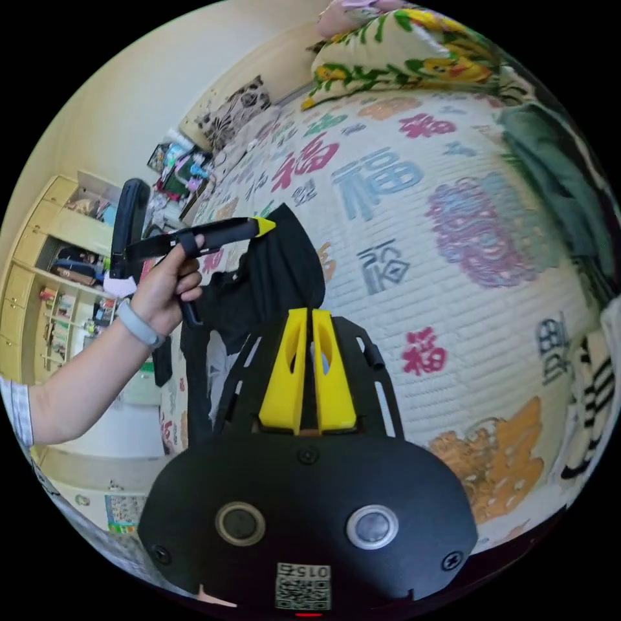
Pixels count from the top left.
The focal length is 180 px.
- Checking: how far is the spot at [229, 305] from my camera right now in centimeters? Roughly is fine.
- 36 centimetres.
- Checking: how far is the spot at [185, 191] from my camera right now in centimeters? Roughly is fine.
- 124 centimetres.
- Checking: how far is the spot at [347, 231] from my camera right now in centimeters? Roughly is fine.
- 24 centimetres.
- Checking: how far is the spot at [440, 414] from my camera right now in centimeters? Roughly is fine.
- 14 centimetres.
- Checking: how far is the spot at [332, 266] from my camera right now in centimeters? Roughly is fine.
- 24 centimetres.
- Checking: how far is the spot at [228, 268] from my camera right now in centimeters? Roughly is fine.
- 43 centimetres.
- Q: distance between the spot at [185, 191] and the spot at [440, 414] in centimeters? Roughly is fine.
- 213 centimetres.
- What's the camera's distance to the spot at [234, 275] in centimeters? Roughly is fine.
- 38 centimetres.
